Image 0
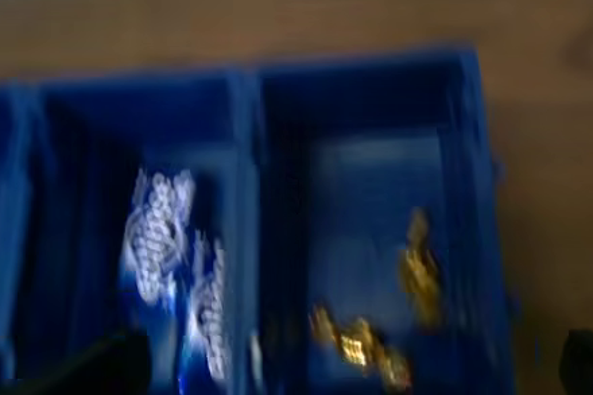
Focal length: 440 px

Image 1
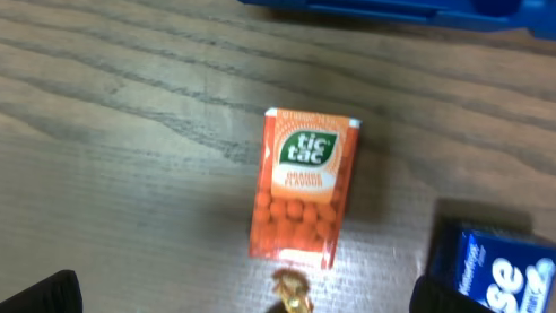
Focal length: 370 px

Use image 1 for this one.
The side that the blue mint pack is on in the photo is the right.
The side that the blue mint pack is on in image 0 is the left.
